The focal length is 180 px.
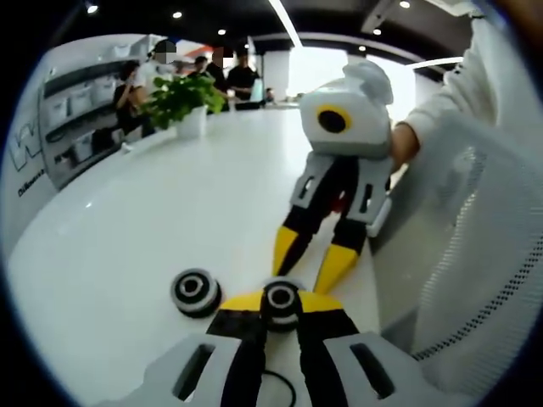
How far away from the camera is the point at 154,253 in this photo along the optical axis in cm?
17.1

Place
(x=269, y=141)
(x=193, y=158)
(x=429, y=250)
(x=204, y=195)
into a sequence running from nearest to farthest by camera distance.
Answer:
(x=429, y=250) → (x=204, y=195) → (x=193, y=158) → (x=269, y=141)

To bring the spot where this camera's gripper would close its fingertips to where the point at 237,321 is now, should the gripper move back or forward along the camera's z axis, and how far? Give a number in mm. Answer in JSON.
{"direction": "back", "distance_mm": 48}

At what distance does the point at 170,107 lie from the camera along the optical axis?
0.527 metres

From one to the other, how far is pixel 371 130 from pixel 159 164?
0.516 meters

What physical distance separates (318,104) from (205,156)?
1.307 feet

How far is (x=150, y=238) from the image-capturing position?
189 millimetres

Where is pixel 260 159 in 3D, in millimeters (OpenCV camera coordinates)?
(-40, -110, 400)

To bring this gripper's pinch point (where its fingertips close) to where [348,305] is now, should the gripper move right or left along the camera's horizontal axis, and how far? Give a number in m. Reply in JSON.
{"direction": "right", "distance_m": 0.057}

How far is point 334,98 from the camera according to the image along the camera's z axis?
10.6 centimetres

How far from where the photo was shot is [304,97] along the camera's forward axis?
0.122 metres

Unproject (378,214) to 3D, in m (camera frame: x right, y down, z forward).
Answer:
(0.075, 0.005, 0.118)

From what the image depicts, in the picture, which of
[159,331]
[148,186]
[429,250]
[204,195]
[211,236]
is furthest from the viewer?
[148,186]

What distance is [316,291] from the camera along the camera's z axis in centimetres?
12.0

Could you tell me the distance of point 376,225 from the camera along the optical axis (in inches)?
4.64

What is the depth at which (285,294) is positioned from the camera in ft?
0.404

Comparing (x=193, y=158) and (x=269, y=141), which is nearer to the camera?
(x=193, y=158)

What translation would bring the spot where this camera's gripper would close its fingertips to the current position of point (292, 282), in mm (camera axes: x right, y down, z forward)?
(8, -1, 15)

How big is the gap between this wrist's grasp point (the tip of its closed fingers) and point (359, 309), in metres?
0.072

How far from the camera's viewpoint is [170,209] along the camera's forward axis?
24.2 cm

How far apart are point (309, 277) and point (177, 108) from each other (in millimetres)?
717

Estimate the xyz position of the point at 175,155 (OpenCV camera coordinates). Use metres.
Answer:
(-0.313, -0.160, 0.471)

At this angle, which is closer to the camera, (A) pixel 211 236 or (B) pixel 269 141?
(A) pixel 211 236

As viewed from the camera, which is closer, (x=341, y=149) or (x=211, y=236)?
(x=341, y=149)

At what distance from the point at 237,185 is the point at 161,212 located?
0.442 feet

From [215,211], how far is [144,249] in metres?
0.112

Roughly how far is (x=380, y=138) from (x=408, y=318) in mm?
156
